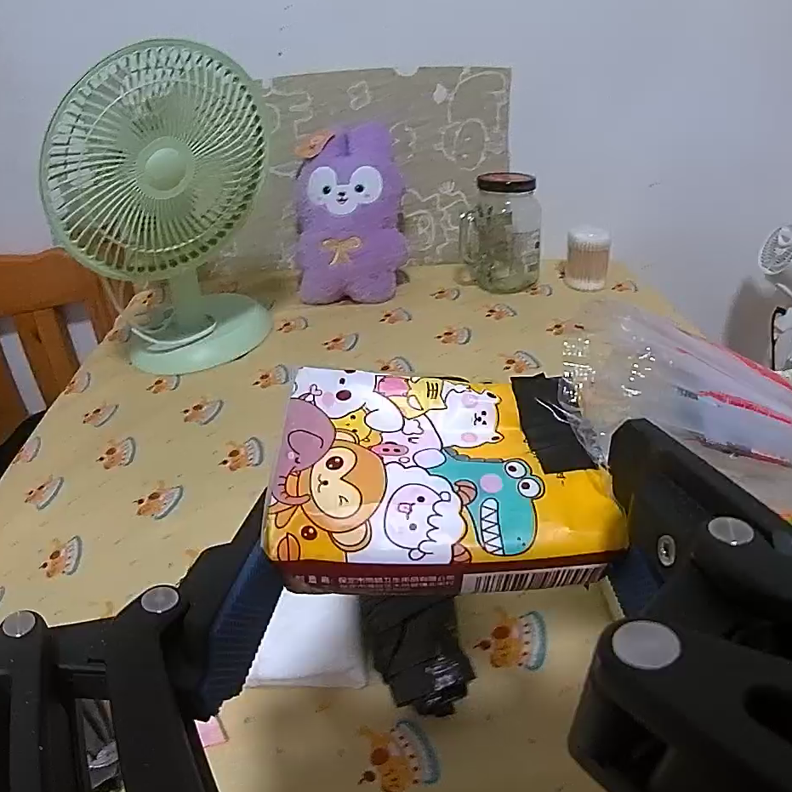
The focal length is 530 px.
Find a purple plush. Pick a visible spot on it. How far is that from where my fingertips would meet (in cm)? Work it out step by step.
Where the fingertips would meet: at (445, 496), depth ≈ 13.1 cm
Purple plush: at (352, 225), depth ≈ 59.3 cm
Ahead = object depth - fingertip depth = 59.3 - 13.1 = 46.2 cm
Right of the fingertips ≈ -11.0 cm
Down from the fingertips ≈ -19.2 cm
Distance = √(ahead² + right² + down²) = √(46.2² + (-11.0)² + (-19.2)²) = 51.2 cm
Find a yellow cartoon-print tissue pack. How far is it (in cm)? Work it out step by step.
Position in the image: (441, 471)
Opposite edges: (271, 479), (610, 490)
Size in pixels = √((610 - 271)² + (490 - 479)²) = 339 px
Physical size ≈ 7.1 cm
Distance from the camera = focal length · physical size / size in pixels = 530 · 7.1 / 339 = 11.1 cm
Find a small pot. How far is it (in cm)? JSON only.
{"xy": [588, 259], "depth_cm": 64.3}
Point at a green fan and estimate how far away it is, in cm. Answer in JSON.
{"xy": [161, 199], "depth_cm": 37.5}
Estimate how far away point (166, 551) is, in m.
0.293
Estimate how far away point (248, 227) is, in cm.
67.5
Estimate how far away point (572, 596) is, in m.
0.269
